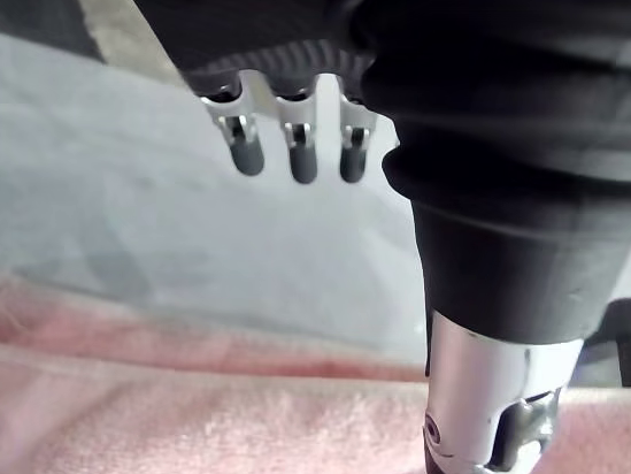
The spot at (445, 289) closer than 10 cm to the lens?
Yep
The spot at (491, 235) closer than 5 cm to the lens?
Nope
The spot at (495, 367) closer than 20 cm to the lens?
Yep
